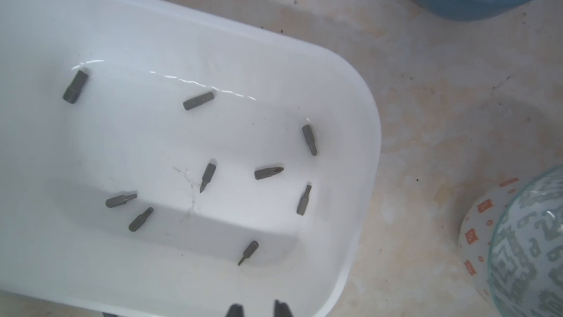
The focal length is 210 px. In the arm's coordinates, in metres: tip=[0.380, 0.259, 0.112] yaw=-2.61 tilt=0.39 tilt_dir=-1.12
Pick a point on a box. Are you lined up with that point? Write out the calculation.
Box: at (367, 124)
Going straight down, the gripper lands at: (257, 234)
Offset right in the picture ~ 0.063 m
Offset up in the picture ~ 0.080 m
Picture right, in the arm's axes = (cos(yaw), sin(yaw)) = (cos(-2.61), sin(-2.61)) = (-0.862, -0.507)
Picture up, in the arm's axes = (-sin(yaw), cos(yaw)) = (0.507, -0.862)
Move = offset right * picture right + offset up * picture up = 0.063 * (-0.862, -0.507) + 0.080 * (0.507, -0.862) = (-0.014, -0.101) m
Target = tip + move = (0.380, 0.259) + (-0.014, -0.101) = (0.366, 0.158) m
Length of the move = sqrt((-0.014)**2 + (-0.101)**2) = 0.102 m
Lined up (within 0.02 m)? 0.102 >= 0.02, so no
